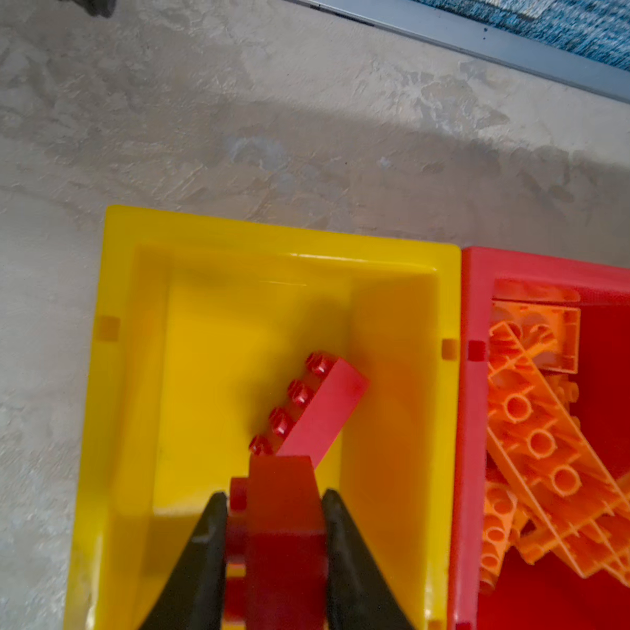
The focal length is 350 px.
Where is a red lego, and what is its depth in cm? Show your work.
Position in the image: (326, 392)
Opposite edges: (287, 399), (338, 433)
Span in the image = √((338 - 287)² + (433 - 399)²) = 61 px
Actual span ≈ 2.7 cm
Depth = focal length · actual span / span in the image = 350 · 2.7 / 61 = 15.5 cm
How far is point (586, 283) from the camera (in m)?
0.132
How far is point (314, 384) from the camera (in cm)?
16.8
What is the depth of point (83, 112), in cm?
17.9
